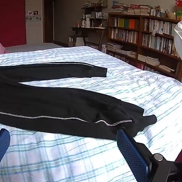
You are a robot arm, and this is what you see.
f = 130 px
depth from camera for the surface at column 71, row 6
Answer in metres.
3.82 m

Is the distance from the camera to the surface at column 36, row 67 smaller than the distance from the camera to the bookshelf at column 146, row 37? Reply YES or NO.
YES

the camera and the surface at column 148, row 90 less than 0.9 m apart? Reply YES or NO.
YES

What's the depth of the surface at column 112, row 5 in this frame? Answer in metres.
2.49 m

From this vantage point, how far off is the surface at column 150, row 109? Answer in metres.
0.31 m

Which would the camera see as farther away: the surface at column 63, row 148 or the surface at column 25, row 48?
the surface at column 25, row 48

